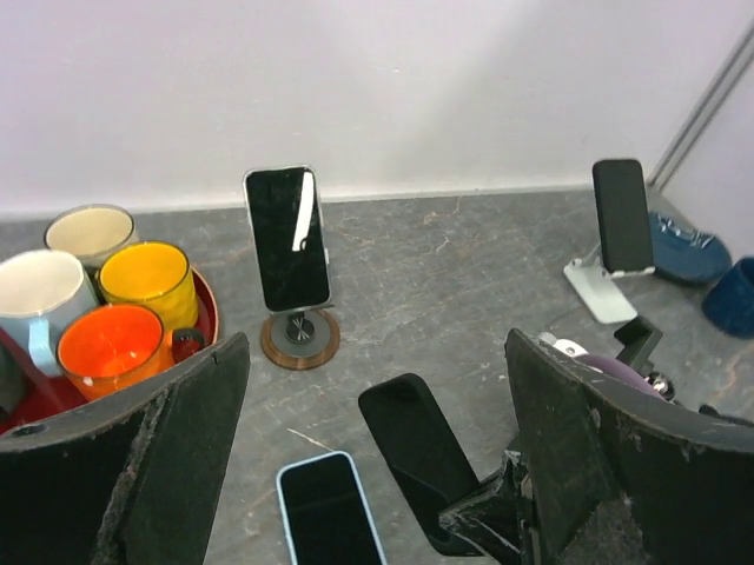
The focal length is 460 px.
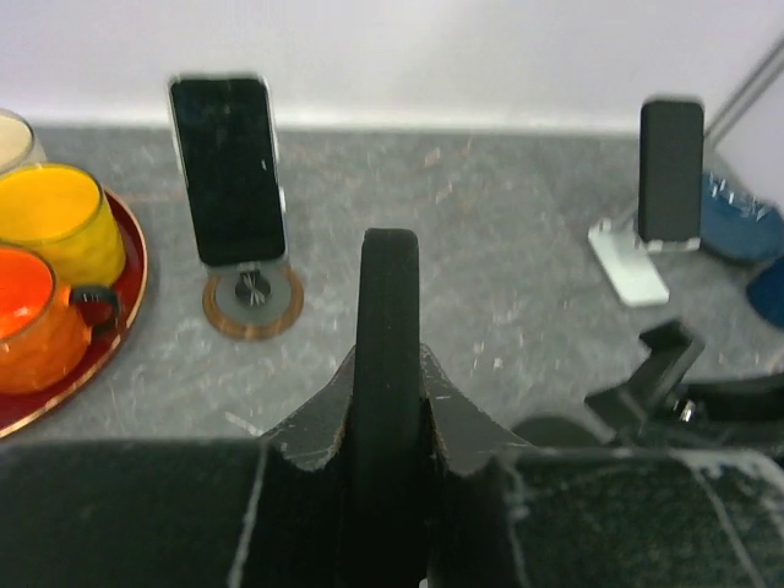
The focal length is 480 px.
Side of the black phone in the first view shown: right.
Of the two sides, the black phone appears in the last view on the left.
